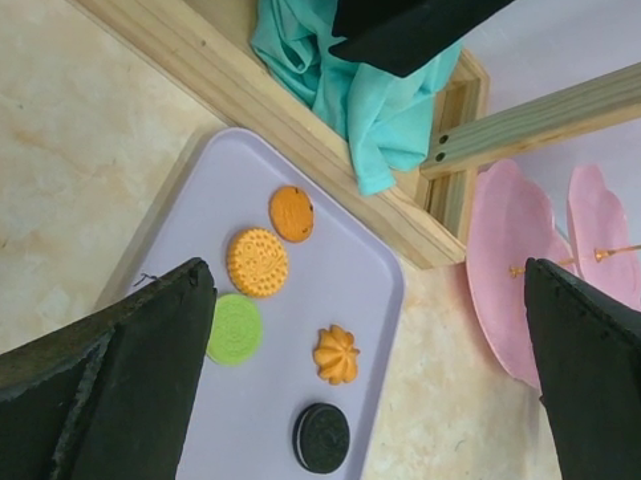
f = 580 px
To avoid the green round at (x=239, y=326), the gripper should sidestep right.
From the green round at (x=239, y=326), the spot where the black round at (x=321, y=435) is lies, in the camera's frame, 52 millimeters to the right, 82 millimeters down and 24 millimeters forward.
